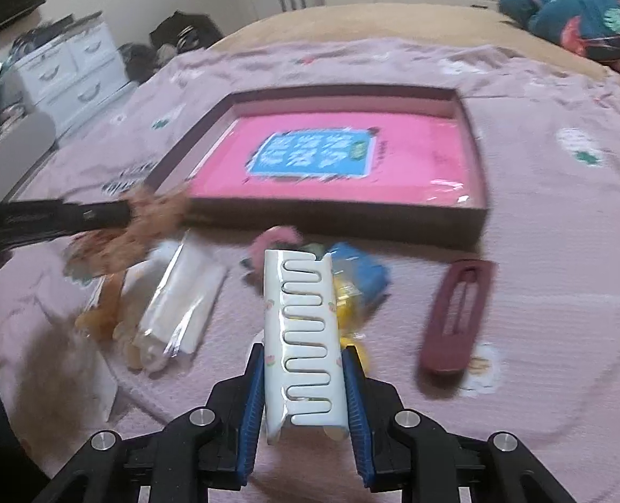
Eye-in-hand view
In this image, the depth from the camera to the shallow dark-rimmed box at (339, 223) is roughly 239 millimeters.
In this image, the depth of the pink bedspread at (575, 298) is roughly 172 millimeters.
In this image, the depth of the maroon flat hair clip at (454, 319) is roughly 172 millimeters.
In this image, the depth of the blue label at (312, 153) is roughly 331 millimeters.
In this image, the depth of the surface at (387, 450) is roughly 65 millimeters.
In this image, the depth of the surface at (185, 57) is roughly 723 millimeters.
